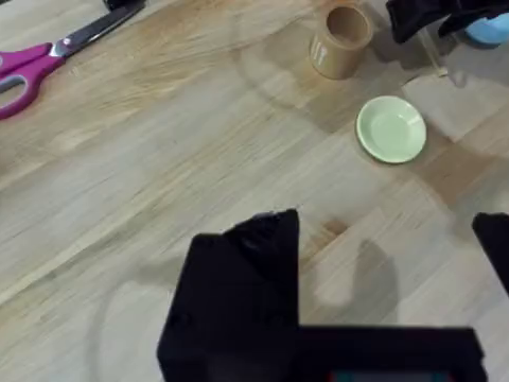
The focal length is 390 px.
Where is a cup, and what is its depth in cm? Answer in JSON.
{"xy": [341, 38], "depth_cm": 41.7}
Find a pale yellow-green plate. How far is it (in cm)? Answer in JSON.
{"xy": [391, 125], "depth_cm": 43.3}
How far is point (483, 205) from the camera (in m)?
0.432
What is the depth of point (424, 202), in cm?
42.2
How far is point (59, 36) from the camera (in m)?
0.403
